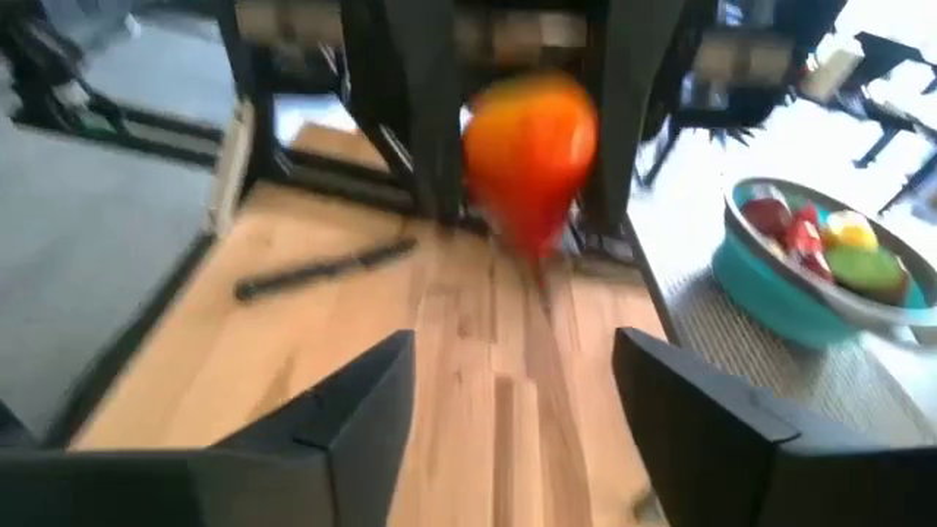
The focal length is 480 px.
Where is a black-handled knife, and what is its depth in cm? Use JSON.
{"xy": [261, 284], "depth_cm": 47.6}
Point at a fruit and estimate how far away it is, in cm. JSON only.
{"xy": [870, 271], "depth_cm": 38.0}
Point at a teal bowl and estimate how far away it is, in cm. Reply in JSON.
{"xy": [808, 309], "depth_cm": 37.2}
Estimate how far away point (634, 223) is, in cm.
50.2
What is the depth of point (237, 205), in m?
0.562
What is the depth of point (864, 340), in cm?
45.0
